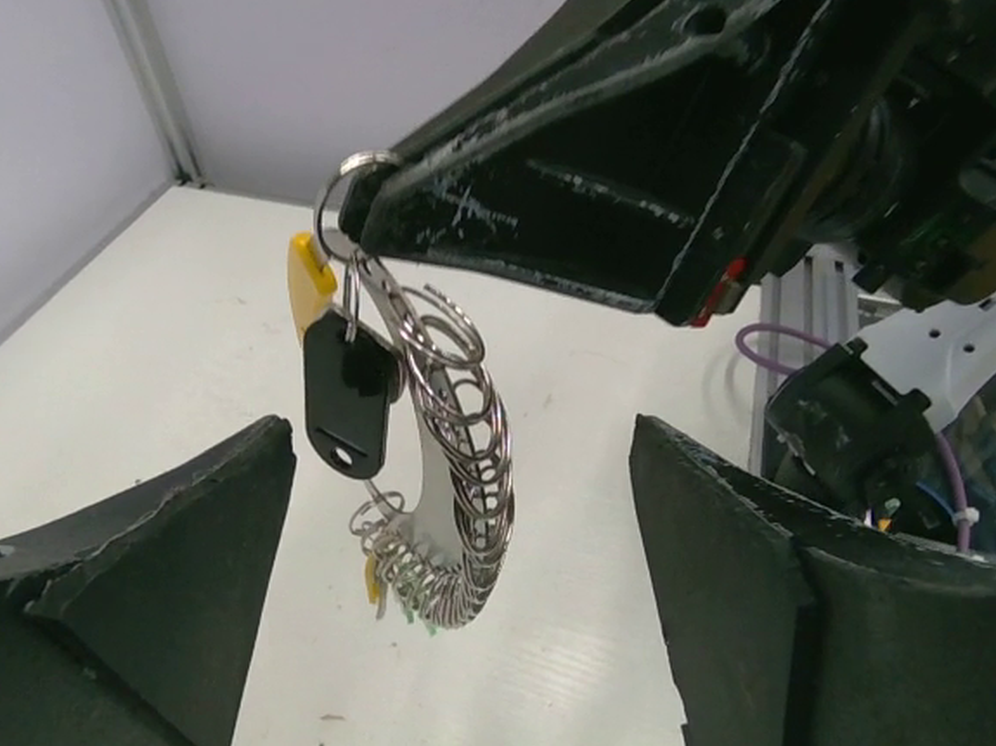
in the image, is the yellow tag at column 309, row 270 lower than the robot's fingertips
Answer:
no
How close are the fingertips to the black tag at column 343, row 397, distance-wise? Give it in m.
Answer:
0.027
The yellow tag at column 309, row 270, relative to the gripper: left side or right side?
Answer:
left
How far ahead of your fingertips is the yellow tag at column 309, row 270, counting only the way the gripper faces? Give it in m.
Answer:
0.018
